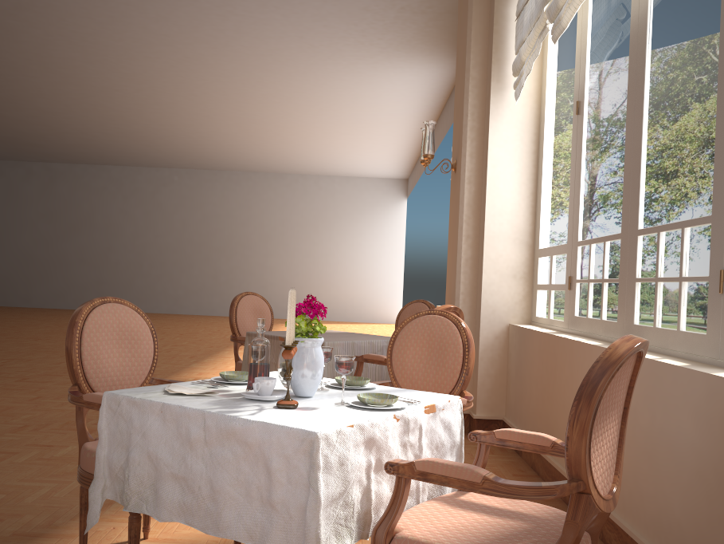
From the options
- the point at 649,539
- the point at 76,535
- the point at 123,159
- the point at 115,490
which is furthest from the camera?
the point at 123,159

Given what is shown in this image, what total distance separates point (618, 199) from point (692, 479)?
156cm

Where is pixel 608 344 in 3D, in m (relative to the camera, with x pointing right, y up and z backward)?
(1.10, -0.33, -3.17)

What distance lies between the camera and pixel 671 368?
7.77 ft

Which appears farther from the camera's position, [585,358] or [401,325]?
[585,358]

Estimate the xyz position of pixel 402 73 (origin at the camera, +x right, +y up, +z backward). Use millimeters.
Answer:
(568, 2769, -9942)

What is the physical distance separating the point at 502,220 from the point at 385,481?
3292 mm

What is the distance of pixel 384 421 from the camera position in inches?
72.6

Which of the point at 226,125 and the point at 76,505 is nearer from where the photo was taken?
the point at 76,505

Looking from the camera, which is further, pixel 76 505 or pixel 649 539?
pixel 76 505

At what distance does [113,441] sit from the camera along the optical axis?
1993 mm

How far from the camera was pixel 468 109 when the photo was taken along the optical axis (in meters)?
5.08

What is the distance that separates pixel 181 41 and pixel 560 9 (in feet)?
20.8

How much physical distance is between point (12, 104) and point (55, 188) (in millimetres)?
6957

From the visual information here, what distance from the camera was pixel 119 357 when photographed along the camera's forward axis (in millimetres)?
2626

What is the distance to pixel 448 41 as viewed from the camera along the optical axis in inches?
338

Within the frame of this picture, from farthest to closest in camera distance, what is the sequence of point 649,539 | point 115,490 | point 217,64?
point 217,64 > point 649,539 > point 115,490

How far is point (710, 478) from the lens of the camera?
6.82 feet

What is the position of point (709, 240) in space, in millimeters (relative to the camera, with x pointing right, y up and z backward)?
(1217, 110, -2484)

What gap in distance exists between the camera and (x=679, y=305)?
2.66 m

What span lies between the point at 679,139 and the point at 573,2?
117 centimetres

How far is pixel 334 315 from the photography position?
765 inches

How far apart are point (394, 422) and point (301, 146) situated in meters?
14.1
